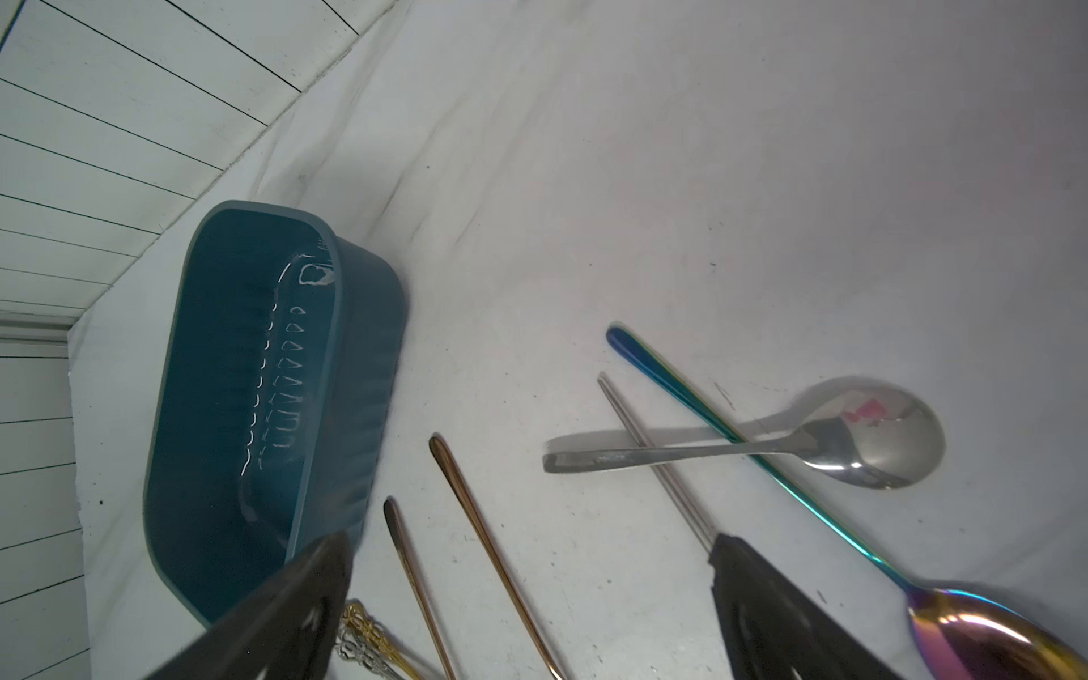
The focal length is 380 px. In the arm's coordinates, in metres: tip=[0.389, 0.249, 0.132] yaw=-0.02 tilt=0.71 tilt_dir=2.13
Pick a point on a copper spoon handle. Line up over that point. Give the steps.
Copper spoon handle: at (440, 449)
Where the gripper would land: (624, 469)
Offset right in the picture ≈ -0.115 m
Offset up in the picture ≈ 0.003 m
Picture right, in the arm's axes = (cos(yaw), sin(yaw)) = (cos(-0.02), sin(-0.02)) = (1.000, -0.020)
Picture up, in the arm's axes = (-sin(yaw), cos(yaw)) = (0.020, 1.000)
Move = offset right × picture right + offset up × picture up = -0.115 × (1.000, -0.020) + 0.003 × (0.020, 1.000) = (-0.115, 0.005) m
Target = tip + move = (0.389, 0.249) + (-0.115, 0.005) = (0.274, 0.254) m
Length of the move = √((-0.115)² + 0.005²) = 0.115 m
Already lined up (within 0.02 m)? 0.115 ≥ 0.02, so no
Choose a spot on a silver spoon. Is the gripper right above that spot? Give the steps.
Silver spoon: at (870, 437)
Where the gripper would land: (624, 469)
Offset right in the picture ≈ 0.101 m
Offset up in the picture ≈ 0.021 m
Picture right, in the arm's axes = (cos(yaw), sin(yaw)) = (cos(-0.02), sin(-0.02)) = (1.000, -0.020)
Picture up, in the arm's axes = (-sin(yaw), cos(yaw)) = (0.020, 1.000)
Move = offset right × picture right + offset up × picture up = 0.101 × (1.000, -0.020) + 0.021 × (0.020, 1.000) = (0.101, 0.019) m
Target = tip + move = (0.389, 0.249) + (0.101, 0.019) = (0.490, 0.268) m
Length of the move = √(0.101² + 0.019²) = 0.103 m
Lined up (within 0.02 m)? 0.103 ≥ 0.02, so no
